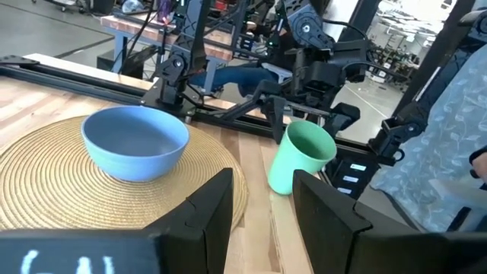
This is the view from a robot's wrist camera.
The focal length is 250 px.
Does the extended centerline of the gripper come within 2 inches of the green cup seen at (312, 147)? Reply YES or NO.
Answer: NO
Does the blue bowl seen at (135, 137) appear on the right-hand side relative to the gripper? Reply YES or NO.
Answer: NO
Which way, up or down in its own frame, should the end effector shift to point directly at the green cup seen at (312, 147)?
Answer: In the tool frame, the vertical direction toward the green cup seen at (312, 147) is down.
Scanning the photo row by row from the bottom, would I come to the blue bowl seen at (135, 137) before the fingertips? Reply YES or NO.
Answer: NO.
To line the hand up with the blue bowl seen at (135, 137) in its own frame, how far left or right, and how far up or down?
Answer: Move the gripper 200 millimetres left and 87 millimetres down.
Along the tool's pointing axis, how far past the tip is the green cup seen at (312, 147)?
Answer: 291 millimetres more.
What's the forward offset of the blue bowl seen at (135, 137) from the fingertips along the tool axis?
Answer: Estimated 303 millimetres.
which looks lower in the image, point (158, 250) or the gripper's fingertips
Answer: Point (158, 250) is lower in the image.
